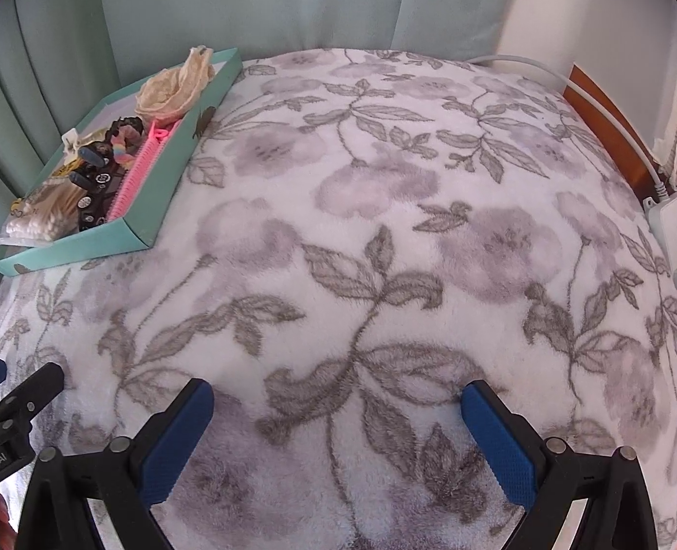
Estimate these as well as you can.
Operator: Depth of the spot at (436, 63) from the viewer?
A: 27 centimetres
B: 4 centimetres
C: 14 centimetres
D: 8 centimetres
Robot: A: 27 centimetres
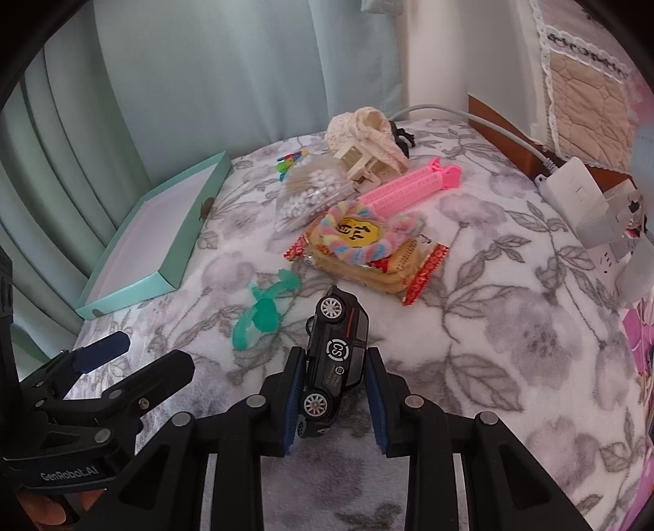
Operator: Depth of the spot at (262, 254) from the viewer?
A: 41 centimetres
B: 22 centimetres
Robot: B: 22 centimetres
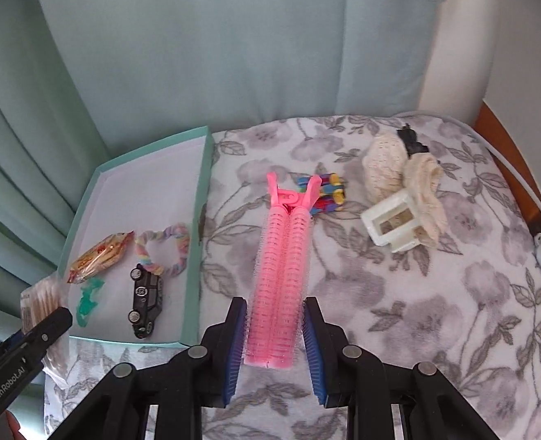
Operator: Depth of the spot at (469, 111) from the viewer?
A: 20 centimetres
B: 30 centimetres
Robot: B: 30 centimetres
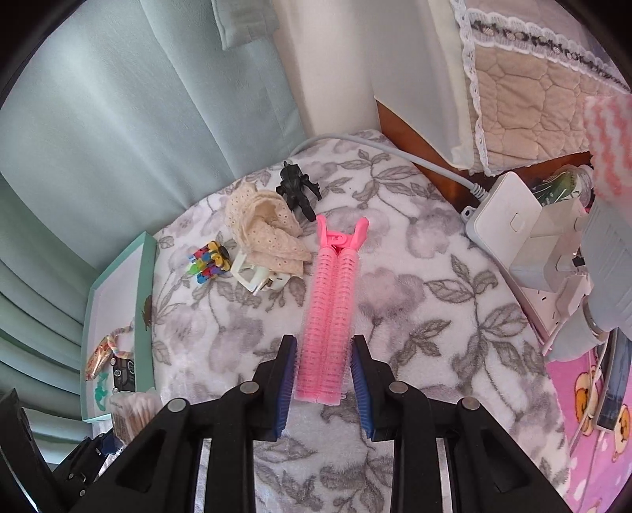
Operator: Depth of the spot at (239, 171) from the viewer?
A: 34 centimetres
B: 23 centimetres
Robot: A: 34 centimetres
